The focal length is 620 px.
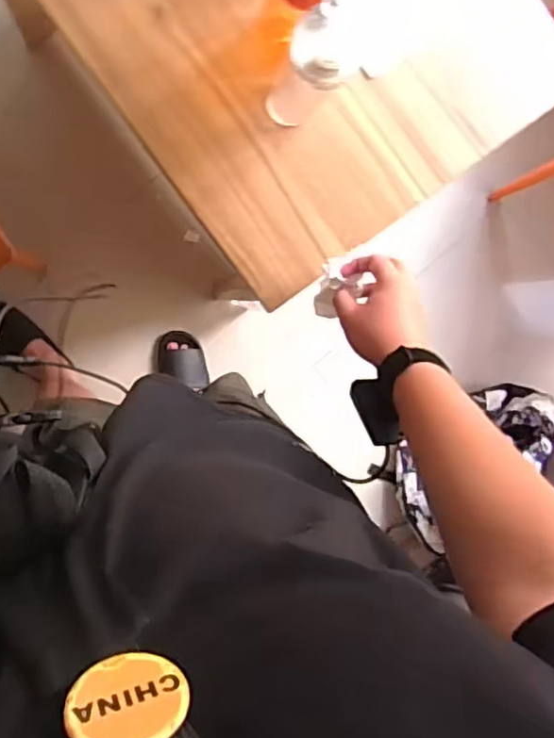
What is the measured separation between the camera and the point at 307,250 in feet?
2.57

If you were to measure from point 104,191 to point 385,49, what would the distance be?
80.6cm

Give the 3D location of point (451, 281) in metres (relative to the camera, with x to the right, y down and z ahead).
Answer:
(0.428, -0.241, 1.721)

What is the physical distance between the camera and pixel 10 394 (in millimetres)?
1326

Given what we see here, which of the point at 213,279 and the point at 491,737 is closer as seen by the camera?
the point at 491,737

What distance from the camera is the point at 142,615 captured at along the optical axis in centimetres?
26.2

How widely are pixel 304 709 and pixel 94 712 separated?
7.1 centimetres

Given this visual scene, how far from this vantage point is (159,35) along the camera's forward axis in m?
0.72

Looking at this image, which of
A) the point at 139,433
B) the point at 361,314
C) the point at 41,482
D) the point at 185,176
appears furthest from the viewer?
the point at 185,176

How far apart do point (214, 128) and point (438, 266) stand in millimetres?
1071

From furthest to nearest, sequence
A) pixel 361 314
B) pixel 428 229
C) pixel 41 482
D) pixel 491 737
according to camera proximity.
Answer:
pixel 428 229 → pixel 361 314 → pixel 41 482 → pixel 491 737

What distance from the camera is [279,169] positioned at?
77.4 cm

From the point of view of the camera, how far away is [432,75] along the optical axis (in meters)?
0.80

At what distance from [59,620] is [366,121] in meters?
0.70

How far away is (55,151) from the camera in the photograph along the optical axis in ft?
4.28

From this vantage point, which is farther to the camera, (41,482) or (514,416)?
(514,416)

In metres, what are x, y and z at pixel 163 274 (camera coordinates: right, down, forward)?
(-0.289, -0.239, 1.488)

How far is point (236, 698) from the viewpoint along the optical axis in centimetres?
22.3

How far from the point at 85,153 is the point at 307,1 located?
2.920 ft

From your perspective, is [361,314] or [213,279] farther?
[213,279]

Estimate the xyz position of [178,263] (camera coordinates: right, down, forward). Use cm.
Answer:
(-25.2, -26.7, 149.1)

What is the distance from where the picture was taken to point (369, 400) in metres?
0.66

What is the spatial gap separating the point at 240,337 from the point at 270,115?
0.83 m
